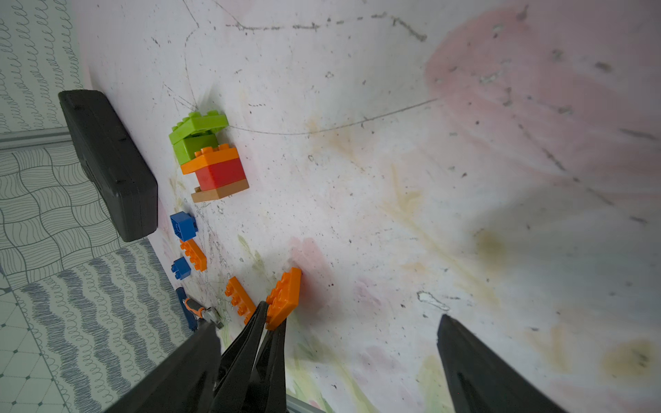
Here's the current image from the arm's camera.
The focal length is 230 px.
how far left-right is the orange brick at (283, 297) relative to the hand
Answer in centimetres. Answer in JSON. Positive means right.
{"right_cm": -4.1}
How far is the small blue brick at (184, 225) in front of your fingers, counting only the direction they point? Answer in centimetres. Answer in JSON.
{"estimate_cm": 23.1}
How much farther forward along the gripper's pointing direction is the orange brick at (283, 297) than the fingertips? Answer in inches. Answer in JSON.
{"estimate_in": 3.4}
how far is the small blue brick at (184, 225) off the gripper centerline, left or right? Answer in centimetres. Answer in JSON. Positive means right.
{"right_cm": -21.6}
